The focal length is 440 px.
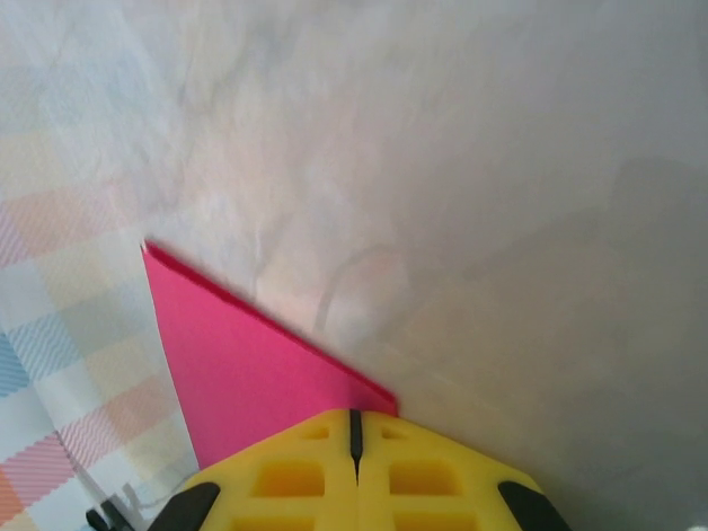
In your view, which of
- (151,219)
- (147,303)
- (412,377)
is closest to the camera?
(412,377)

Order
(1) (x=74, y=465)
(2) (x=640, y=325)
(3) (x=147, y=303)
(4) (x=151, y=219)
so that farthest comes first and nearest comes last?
(1) (x=74, y=465) > (3) (x=147, y=303) > (4) (x=151, y=219) > (2) (x=640, y=325)

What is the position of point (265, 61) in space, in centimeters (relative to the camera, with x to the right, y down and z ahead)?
(-1.5, -3.3, 7.2)

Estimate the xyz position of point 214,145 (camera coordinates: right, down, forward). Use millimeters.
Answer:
(-29, -25, 91)

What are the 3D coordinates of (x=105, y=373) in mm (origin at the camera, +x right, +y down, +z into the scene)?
(-144, 63, 254)

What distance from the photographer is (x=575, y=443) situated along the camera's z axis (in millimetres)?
62

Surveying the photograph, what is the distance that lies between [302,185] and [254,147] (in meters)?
0.013

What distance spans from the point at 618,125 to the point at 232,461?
0.224 ft

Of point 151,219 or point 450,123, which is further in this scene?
point 151,219

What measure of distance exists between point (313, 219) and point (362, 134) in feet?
0.065

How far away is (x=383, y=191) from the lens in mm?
67

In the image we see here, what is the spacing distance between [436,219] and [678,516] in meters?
0.049

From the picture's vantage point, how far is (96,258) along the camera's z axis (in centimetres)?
17.7

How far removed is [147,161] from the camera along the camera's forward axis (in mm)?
114

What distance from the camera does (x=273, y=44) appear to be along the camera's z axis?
0.070 meters

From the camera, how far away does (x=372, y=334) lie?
81 mm

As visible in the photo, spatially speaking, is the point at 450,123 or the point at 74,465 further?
the point at 74,465

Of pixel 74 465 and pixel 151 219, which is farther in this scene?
pixel 74 465

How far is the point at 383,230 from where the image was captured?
70mm

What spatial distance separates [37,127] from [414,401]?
169 mm

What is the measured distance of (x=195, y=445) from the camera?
18.4 cm

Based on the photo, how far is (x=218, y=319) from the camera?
11.7 cm
